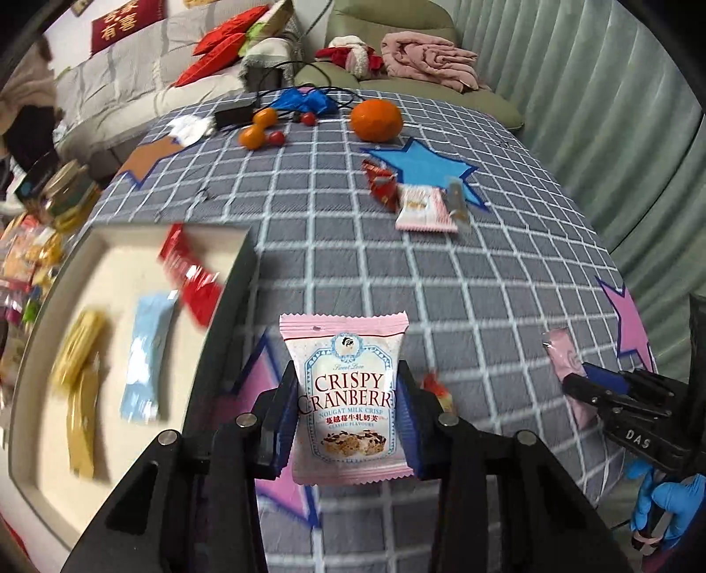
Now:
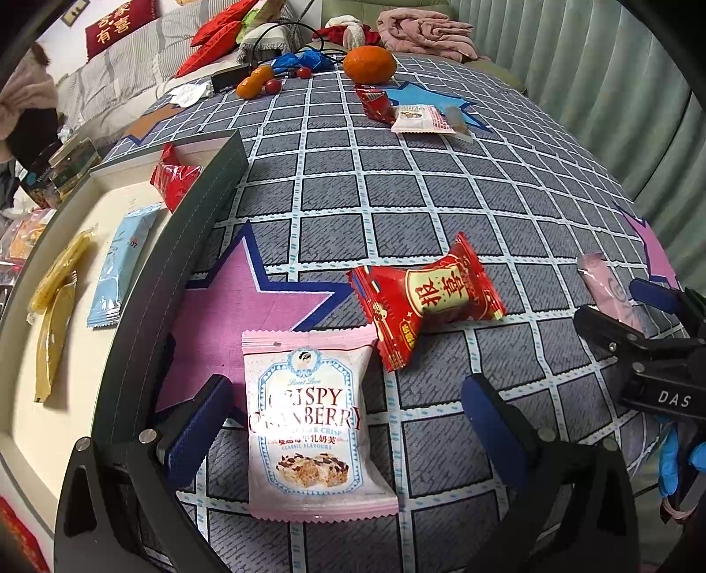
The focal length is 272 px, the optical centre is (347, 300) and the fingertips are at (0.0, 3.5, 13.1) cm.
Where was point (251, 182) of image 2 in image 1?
[263, 281]
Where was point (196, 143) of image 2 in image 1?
[206, 232]
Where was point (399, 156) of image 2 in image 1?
[401, 258]
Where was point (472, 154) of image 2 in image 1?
[468, 248]
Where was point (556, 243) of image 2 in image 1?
[530, 346]
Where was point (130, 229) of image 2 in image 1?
[151, 326]
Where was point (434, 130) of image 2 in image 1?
[436, 226]
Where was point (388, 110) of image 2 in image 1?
[394, 192]
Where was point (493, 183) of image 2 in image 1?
[483, 288]
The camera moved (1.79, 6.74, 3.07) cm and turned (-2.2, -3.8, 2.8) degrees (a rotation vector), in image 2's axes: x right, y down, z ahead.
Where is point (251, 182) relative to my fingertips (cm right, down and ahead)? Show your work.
In image 1: (263, 281)
Lens distortion: too large to triangulate
Estimated depth ≈ 17.6 cm
Right of the camera ≈ -7.0 cm
Down from the camera ≈ -8.6 cm
From the fingertips = (right, down, depth) - fingertips = (-7.0, -8.6, 17.6) - (0.0, 3.5, 13.1) = (-7.0, -12.1, 4.5) cm
Between the fingers? no
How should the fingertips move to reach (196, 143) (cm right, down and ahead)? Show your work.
In image 1: (206, 232)
Lens distortion: too large to triangulate
Estimated depth ≈ 16.7 cm
Right of the camera ≈ -12.2 cm
Down from the camera ≈ -12.7 cm
From the fingertips = (right, down, depth) - fingertips = (-12.2, -12.7, 16.7) - (0.0, 3.5, 13.1) = (-12.2, -16.2, 3.6) cm
Between the fingers? no
